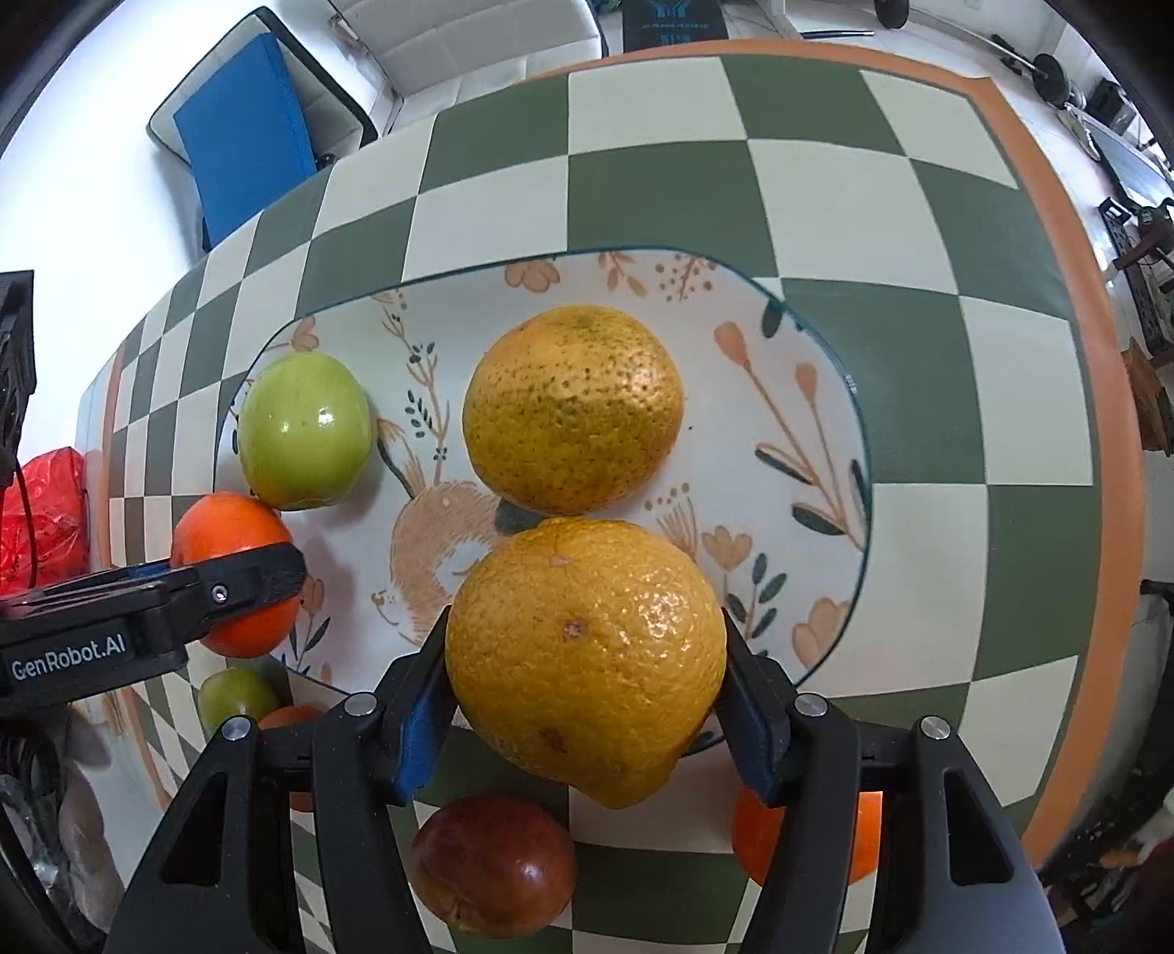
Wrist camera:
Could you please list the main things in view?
Fruits, patterned plate, checkered tablecloth, grippers, chairs, red bag
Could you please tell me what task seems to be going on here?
Moving fruit to or from a plate
Compare the smooth green apple at pixel (305, 430) with the speckled yellow orange at pixel (573, 408): which one is closer to the camera?
The speckled yellow orange.
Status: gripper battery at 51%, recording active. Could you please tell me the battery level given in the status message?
The gripper battery is at 51%.
What's the actual width across the speckled yellow orange at pixel (573, 408) (inches)? A rough figure will do.
2 inches.
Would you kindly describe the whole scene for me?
A black gripper holds a large yellow-orange citrus fruit over a white plate decorated with plants and an animal. A green fruit and another citrus fruit sit on the plate, while a second gripper at the left holds a bright orange fruit. More fruits lie on the green and cream checkered tablecloth, with chairs and a red bag in the background.
